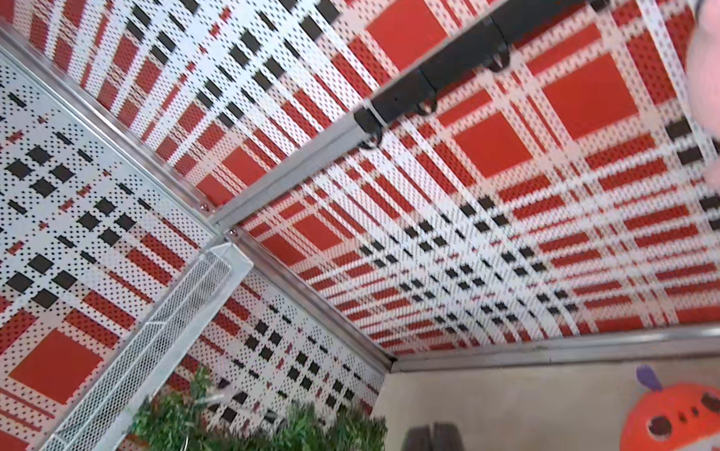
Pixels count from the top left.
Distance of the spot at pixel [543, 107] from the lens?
0.393 m.
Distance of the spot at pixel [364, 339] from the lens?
0.913 m.
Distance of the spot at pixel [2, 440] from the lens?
0.594 m.
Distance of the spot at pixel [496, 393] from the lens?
0.641 m.
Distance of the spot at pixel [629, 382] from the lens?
0.490 m.
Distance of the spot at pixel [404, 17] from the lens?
0.391 m.
